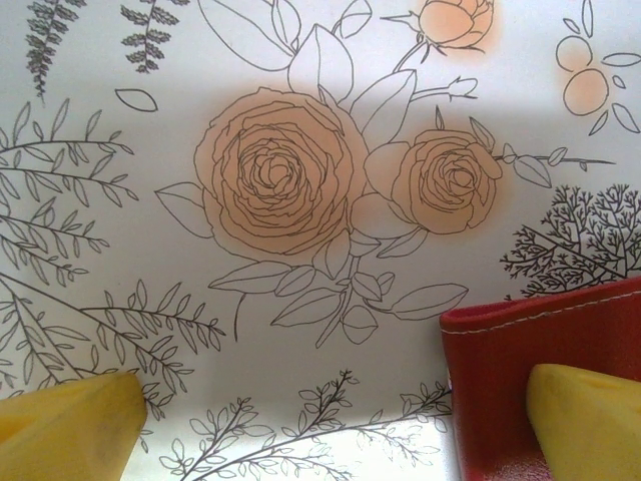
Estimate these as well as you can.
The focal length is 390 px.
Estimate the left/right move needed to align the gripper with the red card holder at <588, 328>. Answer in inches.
Maybe 2.4 inches to the right.

